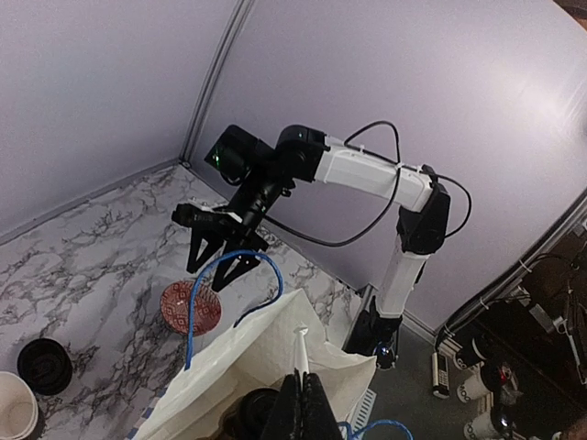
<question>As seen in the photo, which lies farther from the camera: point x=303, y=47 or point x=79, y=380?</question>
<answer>Point x=303, y=47</answer>
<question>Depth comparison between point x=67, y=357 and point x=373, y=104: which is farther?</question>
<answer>Point x=373, y=104</answer>
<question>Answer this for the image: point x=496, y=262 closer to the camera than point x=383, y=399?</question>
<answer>Nope</answer>
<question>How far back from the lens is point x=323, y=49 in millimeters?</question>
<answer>~693 millimeters</answer>
